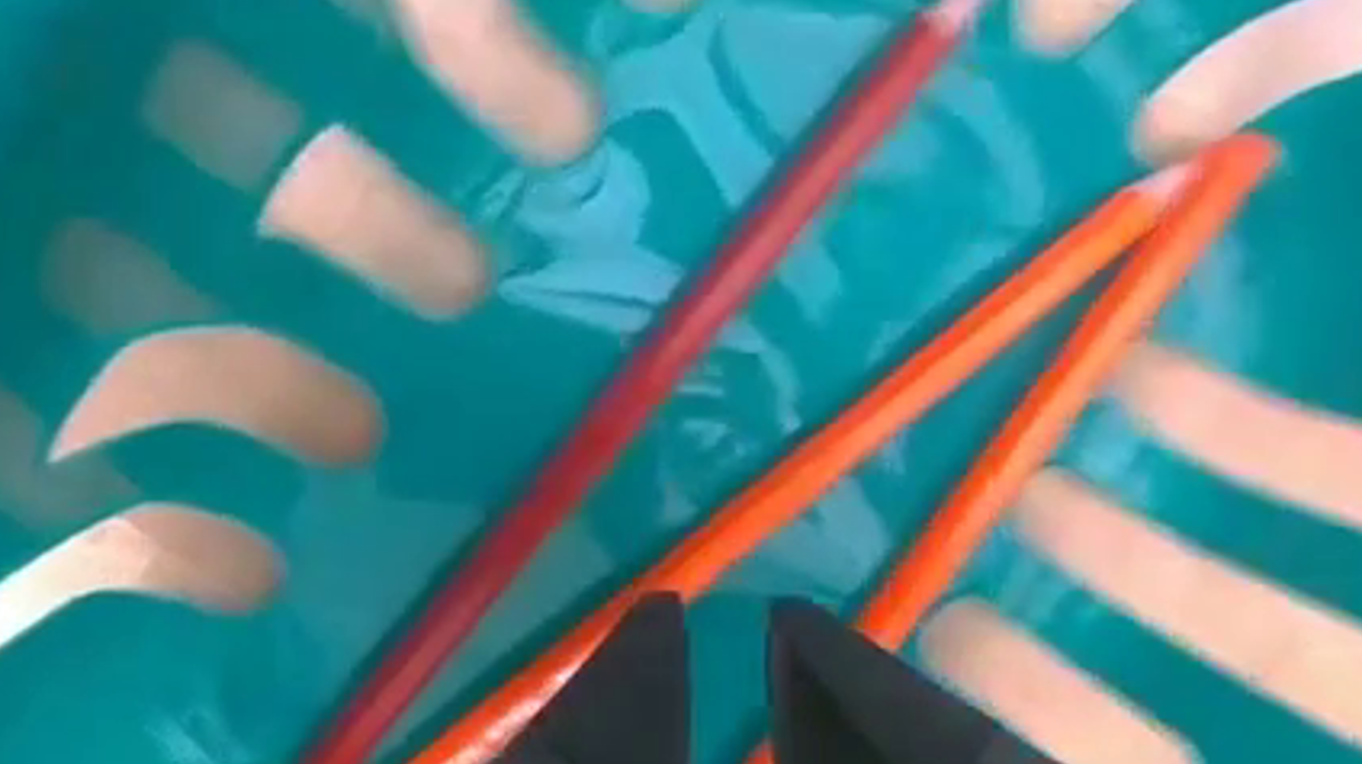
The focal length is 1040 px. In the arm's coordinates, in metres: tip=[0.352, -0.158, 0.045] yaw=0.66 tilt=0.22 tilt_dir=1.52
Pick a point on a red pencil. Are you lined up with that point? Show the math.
Red pencil: pixel (872, 104)
Going straight down, the gripper lands at: (678, 586)
Gap right in the picture ≈ 0.024 m
Gap up in the picture ≈ 0.061 m
Picture right, in the arm's axes = (cos(yaw), sin(yaw)) = (cos(0.66), sin(0.66)) = (0.790, 0.613)
Picture up, in the arm's axes = (-sin(yaw), cos(yaw)) = (-0.613, 0.790)
Move = gap right · picture right + gap up · picture up = 0.024 · (0.790, 0.613) + 0.061 · (-0.613, 0.790) = (-0.018, 0.063) m
Goal = tip + move = (0.352, -0.158) + (-0.018, 0.063) = (0.334, -0.095) m
Distance to move = √((-0.018)² + 0.063²) = 0.066 m
Lined up (within 0.02 m)? 0.066 ≥ 0.02, so no
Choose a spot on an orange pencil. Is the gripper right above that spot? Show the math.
Orange pencil: pixel (1235, 165)
Going straight down, the gripper lands at: (678, 586)
Gap right in the picture ≈ 0.074 m
Gap up in the picture ≈ 0.054 m
Picture right, in the arm's axes = (cos(yaw), sin(yaw)) = (cos(0.66), sin(0.66)) = (0.790, 0.613)
Picture up, in the arm's axes = (-sin(yaw), cos(yaw)) = (-0.613, 0.790)
Move = gap right · picture right + gap up · picture up = 0.074 · (0.790, 0.613) + 0.054 · (-0.613, 0.790) = (0.025, 0.088) m
Goal = tip + move = (0.352, -0.158) + (0.025, 0.088) = (0.377, -0.070) m
Distance to move = √(0.025² + 0.088²) = 0.091 m
Lined up (within 0.02 m)? 0.091 ≥ 0.02, so no
